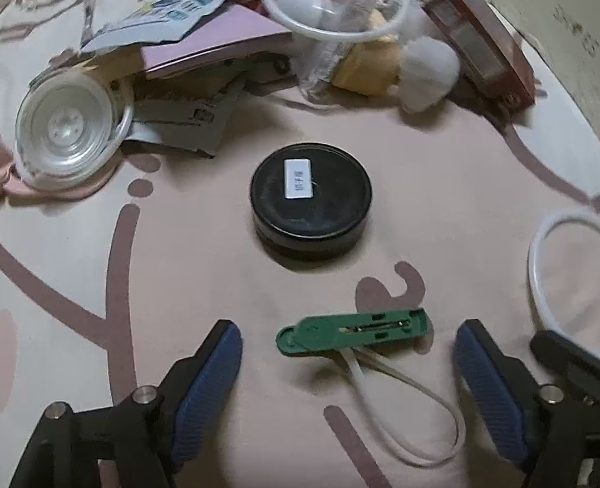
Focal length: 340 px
Which object, the spot at <301, 141> or the spot at <379, 350>, has more distance to the camera? Of the spot at <301, 141> and the spot at <379, 350>, the more remote from the camera is the spot at <301, 141>.
Estimate the distance that separates the spot at <420, 269> and the spot at <456, 185>. The straight-line distance between the spot at <420, 269> and the spot at <456, 185> is 49 millimeters.
For the log: distance between the spot at <424, 229> and the spot at <354, 423>? As the crow flies, the spot at <424, 229> to the spot at <354, 423> is 82 millimeters.
what depth is the spot at <424, 229> at The camera sees the spot at <424, 229> at a depth of 136 millimeters.
Please determine how far apart the spot at <258, 459> and the spot at <301, 141> are. The distance from the spot at <258, 459> to the spot at <301, 141> is 138 millimeters.
